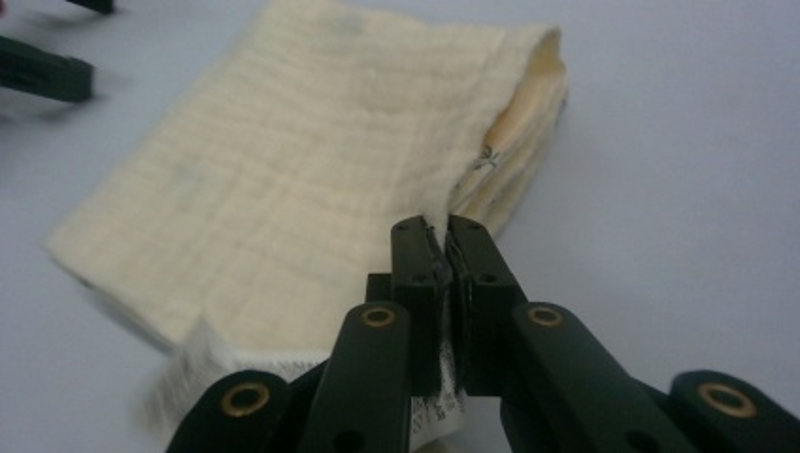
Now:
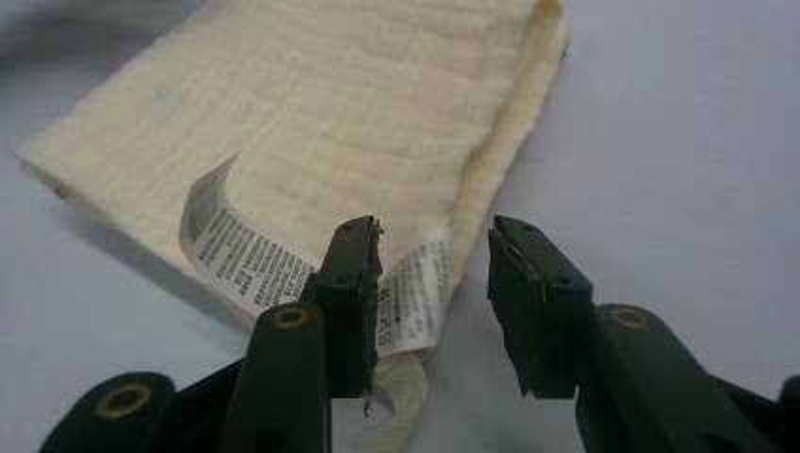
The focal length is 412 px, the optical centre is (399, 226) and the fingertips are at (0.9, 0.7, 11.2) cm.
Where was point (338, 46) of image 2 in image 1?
[342, 108]
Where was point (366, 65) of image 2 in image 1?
[370, 124]
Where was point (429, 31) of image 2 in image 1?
[426, 75]
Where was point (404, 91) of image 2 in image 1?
[406, 144]
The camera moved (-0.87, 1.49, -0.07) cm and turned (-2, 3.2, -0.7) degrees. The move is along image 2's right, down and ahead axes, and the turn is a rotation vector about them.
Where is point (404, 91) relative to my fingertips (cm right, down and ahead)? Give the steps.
Same point in image 1: (406, 144)
Lens distortion: small
With the camera's turn undone = (406, 144) rotated by (2, -3.2, 0.7) degrees = (384, 129)
Shift in y = 129 - 91 = 38 px
Pixels from centre = 129 - 226 = -97 px
Depth = (focal length × move down - pixels from centre × move ahead) / shift = (412 × 1.49 - (-97) × (-0.07)) / 38 = (613.88 - 6.79) / 38 = 607.09 / 38 = 16.0 cm
Right of the camera = (x - centre x) × depth / focal length = (404 - 399) × 16.0 / 412 = 0.2 cm
Down from the camera = (y - centre y) × depth / focal length = (91 - 226) × 16.0 / 412 = -5.2 cm
From the fingertips = (right, down, depth) - fingertips = (0.2, -5.2, 16.0) - (0.9, 0.7, 11.2) = (-0.7, -5.9, 4.8) cm
Between the fingers? no
